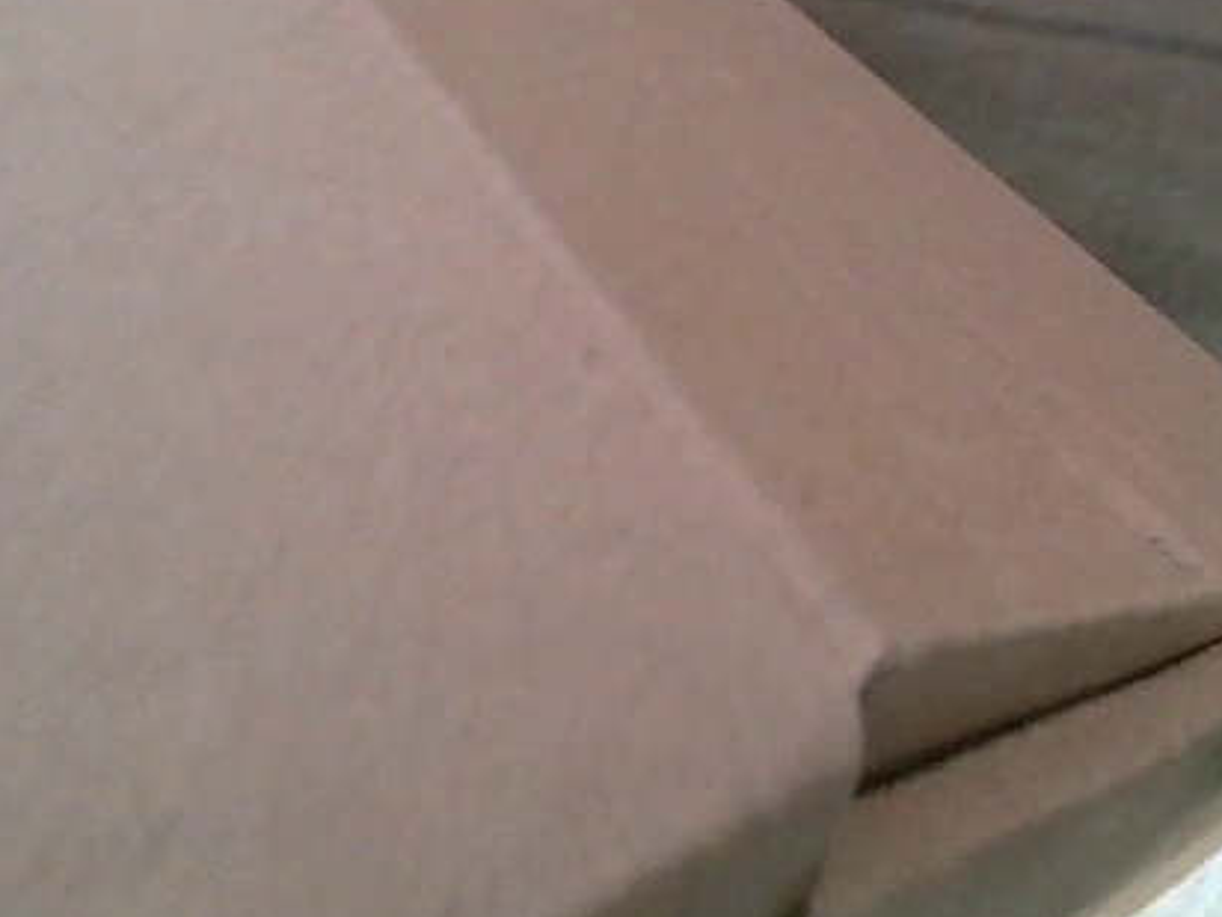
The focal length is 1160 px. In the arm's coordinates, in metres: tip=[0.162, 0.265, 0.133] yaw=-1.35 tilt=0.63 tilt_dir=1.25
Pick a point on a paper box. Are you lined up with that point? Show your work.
Paper box: pixel (511, 532)
Where the gripper would land if lowered vertically: (1169, 466)
Gap right in the picture: about 0.002 m
Gap up in the picture: about 0.027 m, ignoring height (the point only appears below the landing spot because of the viewpoint)
Picture right, in the arm's axes = (cos(yaw), sin(yaw)) = (cos(-1.35), sin(-1.35)) = (0.219, -0.976)
Picture up, in the arm's axes = (-sin(yaw), cos(yaw)) = (0.976, 0.219)
Move = gap right * picture right + gap up * picture up = 0.002 * (0.219, -0.976) + 0.027 * (0.976, 0.219) = (0.027, 0.004) m
Goal = tip + move = (0.162, 0.265) + (0.027, 0.004) = (0.189, 0.269) m
Length of the move = sqrt(0.027^2 + 0.004^2) = 0.027 m
Lined up (within 0.02 m)? 0.027 >= 0.02, so no
